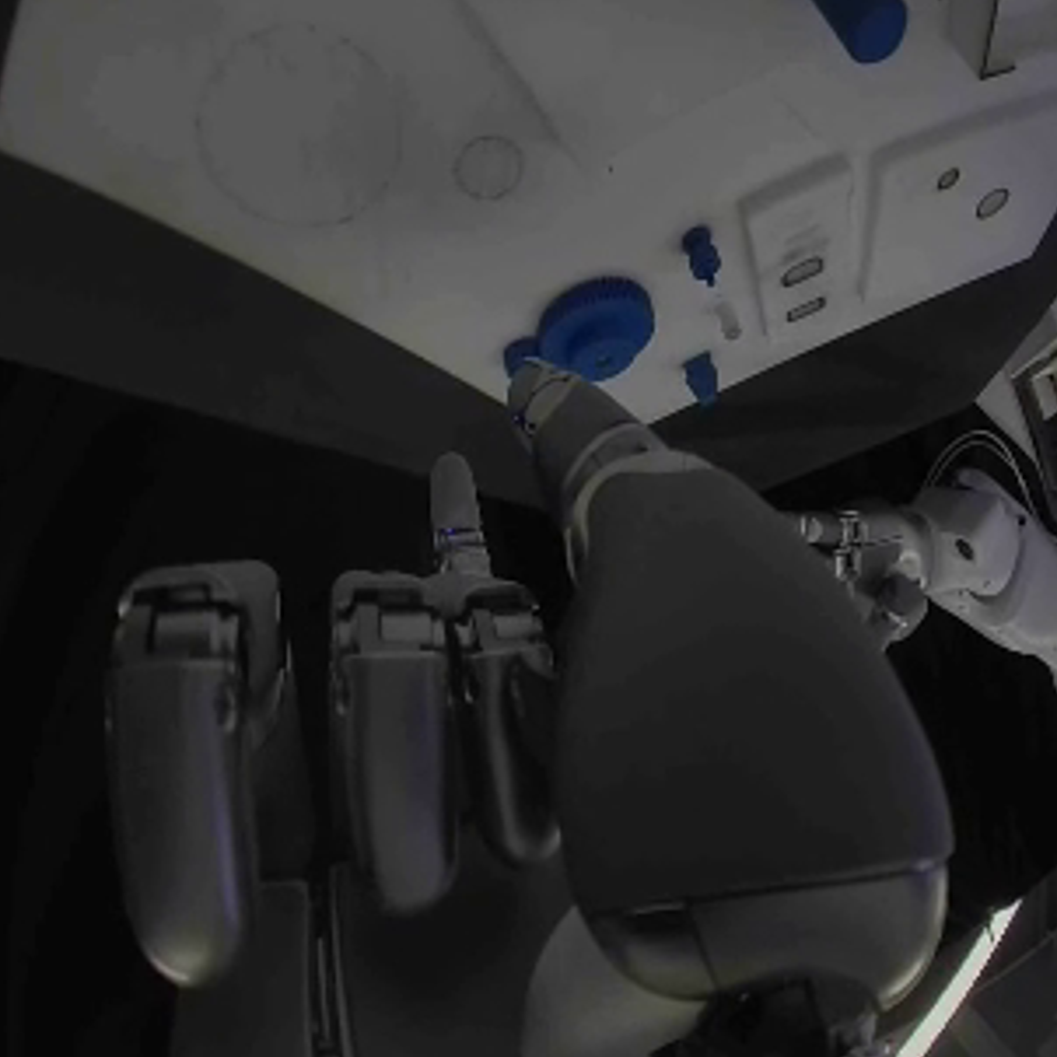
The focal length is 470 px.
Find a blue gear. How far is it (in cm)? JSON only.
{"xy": [600, 327], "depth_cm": 22.0}
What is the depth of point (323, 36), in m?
0.09
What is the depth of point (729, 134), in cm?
14.7
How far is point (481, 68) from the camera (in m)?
0.11
